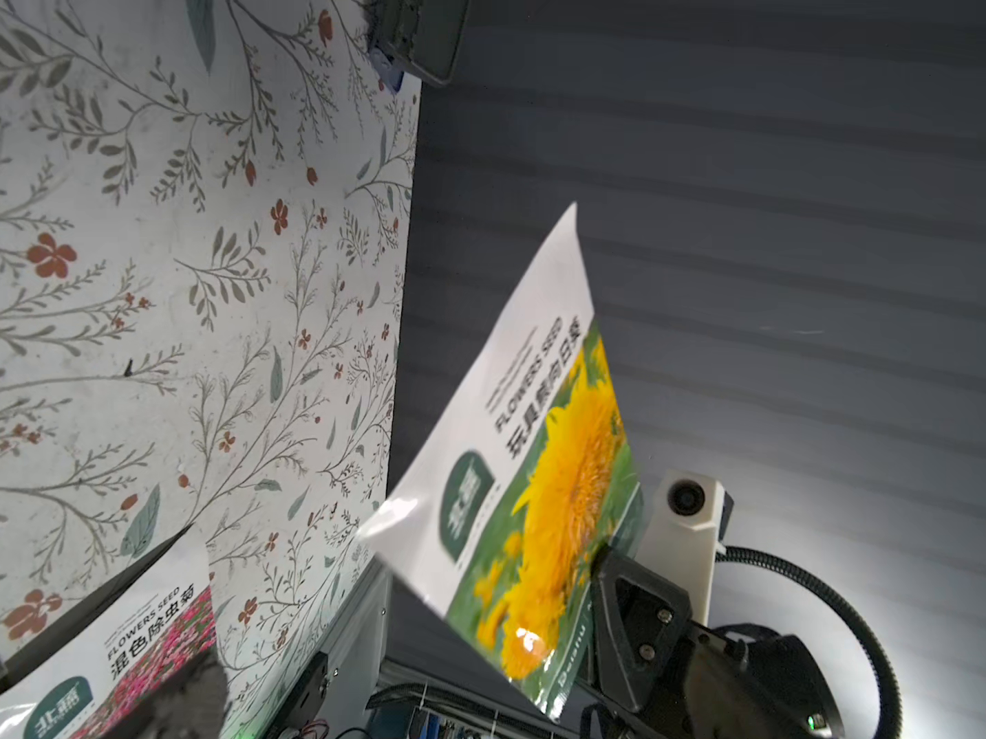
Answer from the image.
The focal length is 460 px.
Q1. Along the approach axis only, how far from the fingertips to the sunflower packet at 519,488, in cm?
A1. Roughly 5.2 centimeters ahead of the tips.

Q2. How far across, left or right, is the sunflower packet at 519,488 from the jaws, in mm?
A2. I'd say 21 millimeters to the right.

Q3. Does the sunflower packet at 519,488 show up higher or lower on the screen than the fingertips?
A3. In the picture, the sunflower packet at 519,488 appears higher than the fingertips.

